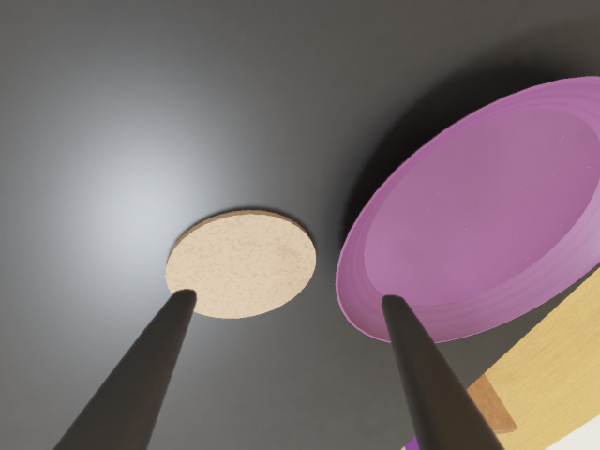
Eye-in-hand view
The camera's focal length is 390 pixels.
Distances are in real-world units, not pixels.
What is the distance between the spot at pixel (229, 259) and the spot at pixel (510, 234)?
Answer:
approximately 21.7 centimetres
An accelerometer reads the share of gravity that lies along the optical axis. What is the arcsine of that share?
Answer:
approximately 47 deg
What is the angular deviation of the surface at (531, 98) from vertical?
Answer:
approximately 54 deg
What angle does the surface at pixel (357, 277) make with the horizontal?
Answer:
approximately 34 deg
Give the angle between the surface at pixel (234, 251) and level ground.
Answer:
approximately 0 deg
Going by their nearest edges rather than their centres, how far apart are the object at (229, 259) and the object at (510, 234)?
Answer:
approximately 1.9 centimetres
